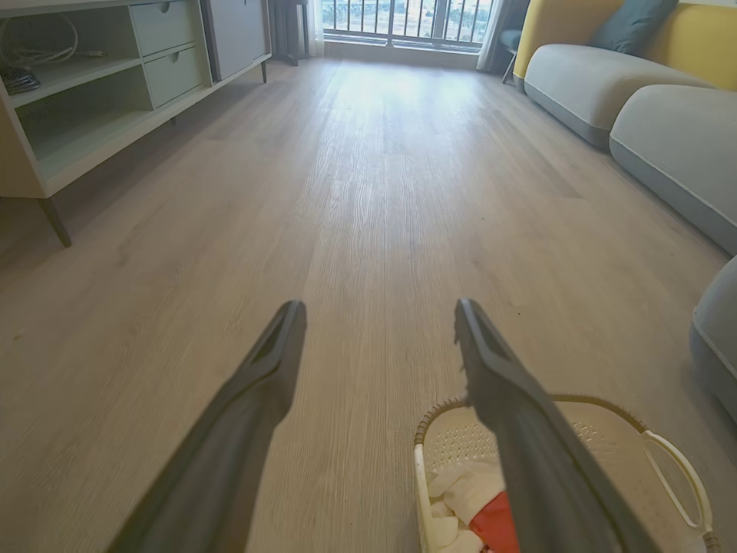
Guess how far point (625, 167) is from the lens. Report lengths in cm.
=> I'd estimate 147.2 centimetres.
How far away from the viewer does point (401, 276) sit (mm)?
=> Roughly 911 millimetres.
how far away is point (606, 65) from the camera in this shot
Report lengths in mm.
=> I'd estimate 1666 millimetres.
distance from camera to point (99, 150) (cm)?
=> Point (99, 150) sits about 99.1 centimetres away.
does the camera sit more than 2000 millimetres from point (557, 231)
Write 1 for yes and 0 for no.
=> 0
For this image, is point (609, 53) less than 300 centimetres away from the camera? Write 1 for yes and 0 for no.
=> 1
